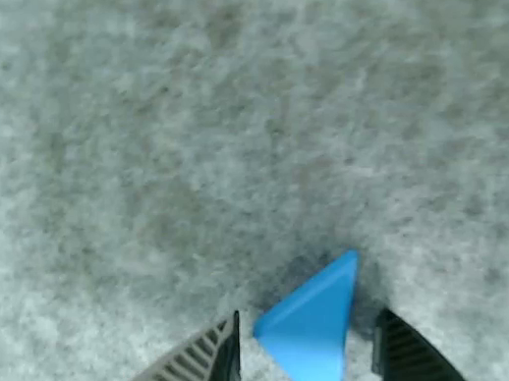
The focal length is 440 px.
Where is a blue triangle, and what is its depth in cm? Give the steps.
Location: (302, 332)
Opposite edges: (256, 324), (345, 336)
Size in pixels = √((345 - 256)² + (336 - 324)²) = 90 px
True size ≈ 2.4 cm
Depth = focal length × true size / size in pixels = 440 × 2.4 / 90 = 11.7 cm
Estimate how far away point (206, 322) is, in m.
0.12
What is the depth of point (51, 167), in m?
0.11
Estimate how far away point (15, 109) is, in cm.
10.7
